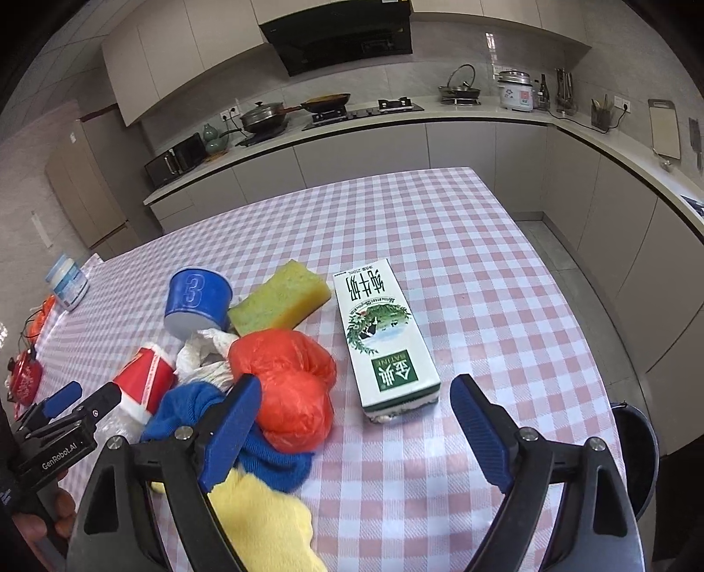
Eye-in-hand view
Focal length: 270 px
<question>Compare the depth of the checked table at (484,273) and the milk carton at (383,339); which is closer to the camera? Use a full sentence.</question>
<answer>The nearer to the camera, of the checked table at (484,273) and the milk carton at (383,339), is the milk carton.</answer>
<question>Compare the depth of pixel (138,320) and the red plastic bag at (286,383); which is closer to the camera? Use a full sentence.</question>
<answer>The nearer to the camera, of pixel (138,320) and the red plastic bag at (286,383), is the red plastic bag at (286,383).</answer>
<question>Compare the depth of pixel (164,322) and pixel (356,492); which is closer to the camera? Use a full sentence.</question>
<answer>The nearer to the camera, of pixel (164,322) and pixel (356,492), is pixel (356,492).</answer>
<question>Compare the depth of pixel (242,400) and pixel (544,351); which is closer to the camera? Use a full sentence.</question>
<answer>The nearer to the camera, of pixel (242,400) and pixel (544,351), is pixel (242,400).</answer>
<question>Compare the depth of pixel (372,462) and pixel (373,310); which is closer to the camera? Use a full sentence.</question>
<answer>The nearer to the camera, of pixel (372,462) and pixel (373,310), is pixel (372,462).</answer>
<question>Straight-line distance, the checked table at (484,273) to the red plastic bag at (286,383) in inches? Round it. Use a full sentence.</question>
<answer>Measured in 3D, the distance from the checked table at (484,273) to the red plastic bag at (286,383) is 9 in.</answer>
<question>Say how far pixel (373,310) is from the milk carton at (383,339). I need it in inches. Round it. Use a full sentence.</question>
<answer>The vector from pixel (373,310) to the milk carton at (383,339) has a length of 1 in.</answer>
